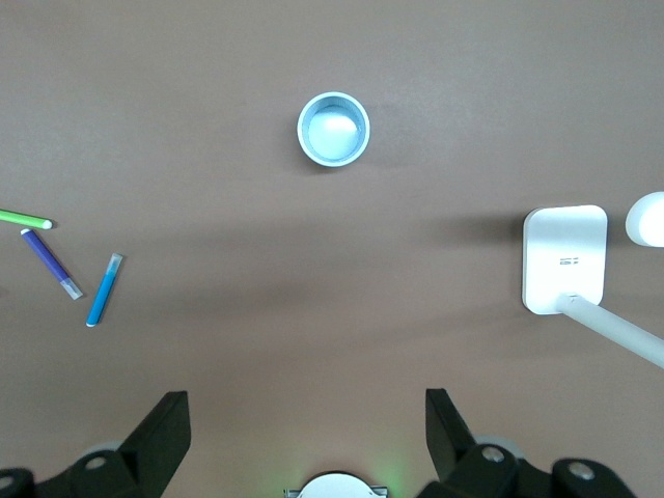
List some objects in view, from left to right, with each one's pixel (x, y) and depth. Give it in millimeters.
blue marker: [30, 237], 622 mm
green marker: [37, 222], 617 mm
blue marker: [106, 285], 639 mm
light blue bowl: [333, 128], 582 mm
white desk lamp: [564, 248], 603 mm

